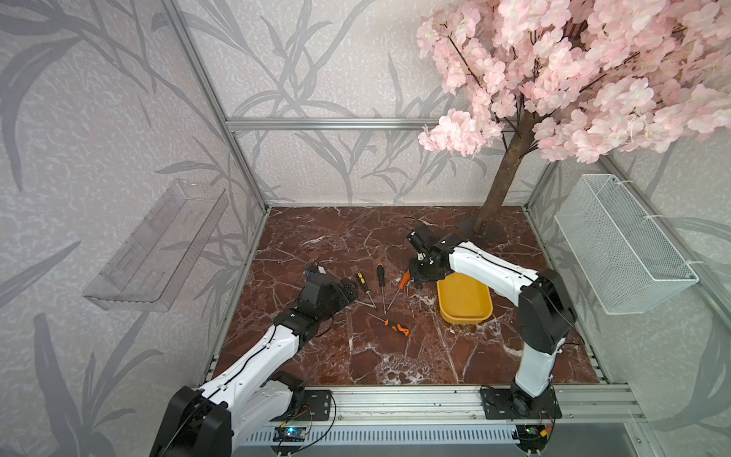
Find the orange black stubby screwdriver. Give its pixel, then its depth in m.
(405, 332), 0.858 m
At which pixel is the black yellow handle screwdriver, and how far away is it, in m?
(360, 275), 0.984 m
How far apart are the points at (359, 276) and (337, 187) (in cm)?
42.5
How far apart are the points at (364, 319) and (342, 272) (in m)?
0.196
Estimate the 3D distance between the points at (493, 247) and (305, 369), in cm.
78.7
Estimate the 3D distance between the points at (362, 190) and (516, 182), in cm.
65.9
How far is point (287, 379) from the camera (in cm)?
69.4
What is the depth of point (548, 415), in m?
0.728
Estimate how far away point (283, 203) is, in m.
1.263
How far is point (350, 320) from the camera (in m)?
0.902
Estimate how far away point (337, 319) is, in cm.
90.7
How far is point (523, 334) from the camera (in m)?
0.522
